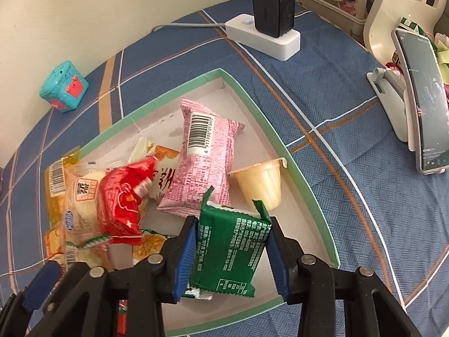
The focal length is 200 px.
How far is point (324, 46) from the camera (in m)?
0.239
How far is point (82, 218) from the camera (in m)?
0.152
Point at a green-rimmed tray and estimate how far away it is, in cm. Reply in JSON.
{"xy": [306, 188], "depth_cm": 14.7}
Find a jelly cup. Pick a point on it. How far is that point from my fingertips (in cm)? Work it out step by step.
Where the fingertips would meet: pixel (229, 223), depth ≈ 12.9 cm
Jelly cup: pixel (262, 182), depth ≈ 14.6 cm
Ahead = object depth - fingertip depth = 14.6 - 12.9 = 1.7 cm
Right of the fingertips ≈ 2.4 cm
Down from the fingertips ≈ -2.6 cm
Straight-line distance = sqrt(ahead^2 + right^2 + down^2) = sqrt(1.7^2 + 2.4^2 + (-2.6)^2) = 3.9 cm
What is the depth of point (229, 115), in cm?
21.7
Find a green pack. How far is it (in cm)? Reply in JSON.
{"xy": [231, 252], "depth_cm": 10.9}
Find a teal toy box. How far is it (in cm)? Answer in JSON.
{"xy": [63, 92], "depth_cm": 26.6}
